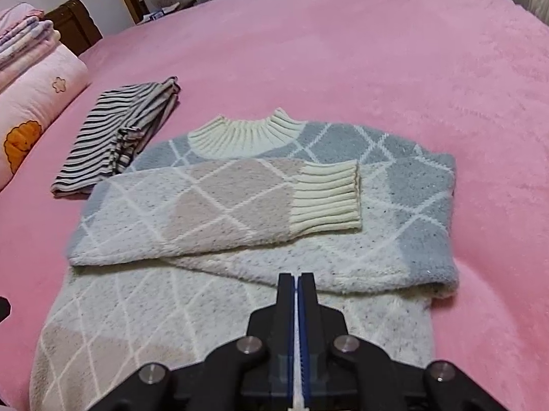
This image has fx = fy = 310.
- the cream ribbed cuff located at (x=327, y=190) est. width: 65 mm
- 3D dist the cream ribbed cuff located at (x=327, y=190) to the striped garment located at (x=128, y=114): 439 mm
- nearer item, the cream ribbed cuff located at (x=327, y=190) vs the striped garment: The cream ribbed cuff
